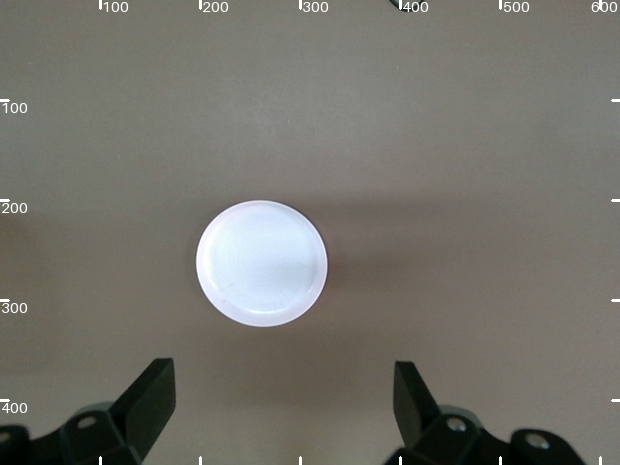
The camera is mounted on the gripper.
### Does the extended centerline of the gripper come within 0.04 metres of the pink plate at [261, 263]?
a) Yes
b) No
b)

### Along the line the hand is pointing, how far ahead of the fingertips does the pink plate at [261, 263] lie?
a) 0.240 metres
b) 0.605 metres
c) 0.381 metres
c)

